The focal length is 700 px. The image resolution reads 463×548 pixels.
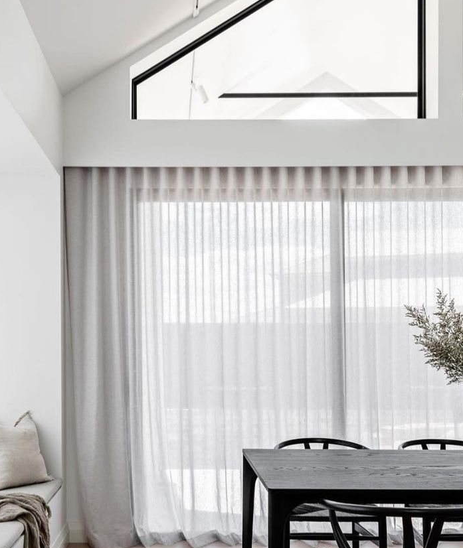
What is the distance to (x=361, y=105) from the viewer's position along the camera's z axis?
4.50 meters

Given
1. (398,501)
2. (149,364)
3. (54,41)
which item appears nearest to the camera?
(398,501)

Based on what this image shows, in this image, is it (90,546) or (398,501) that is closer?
(398,501)

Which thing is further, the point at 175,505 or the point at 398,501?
the point at 175,505

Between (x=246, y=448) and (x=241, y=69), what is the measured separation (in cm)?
233

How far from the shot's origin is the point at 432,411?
4454 millimetres

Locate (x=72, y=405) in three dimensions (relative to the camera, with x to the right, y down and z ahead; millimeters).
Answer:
(-996, 824, 4291)

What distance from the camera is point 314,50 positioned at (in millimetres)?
4475

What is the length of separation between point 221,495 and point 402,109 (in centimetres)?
267

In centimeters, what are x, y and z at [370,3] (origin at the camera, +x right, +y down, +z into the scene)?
(87, -169, 455)

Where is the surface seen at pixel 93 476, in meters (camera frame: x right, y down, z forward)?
(-0.85, 1.25, 4.18)

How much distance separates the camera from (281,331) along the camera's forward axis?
14.4 ft

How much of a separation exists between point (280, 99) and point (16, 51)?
1875mm

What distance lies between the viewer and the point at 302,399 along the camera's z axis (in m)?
4.36

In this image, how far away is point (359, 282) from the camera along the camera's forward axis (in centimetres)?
447

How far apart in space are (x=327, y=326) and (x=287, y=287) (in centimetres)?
35

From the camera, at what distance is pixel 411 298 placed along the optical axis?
4.47 meters

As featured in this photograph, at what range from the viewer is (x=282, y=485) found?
103 inches

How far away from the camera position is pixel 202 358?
435 centimetres

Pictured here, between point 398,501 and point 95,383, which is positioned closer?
point 398,501

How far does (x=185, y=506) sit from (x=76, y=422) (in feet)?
2.81

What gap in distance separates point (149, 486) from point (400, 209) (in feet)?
7.70

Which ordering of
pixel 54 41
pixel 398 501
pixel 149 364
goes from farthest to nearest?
pixel 149 364 → pixel 54 41 → pixel 398 501
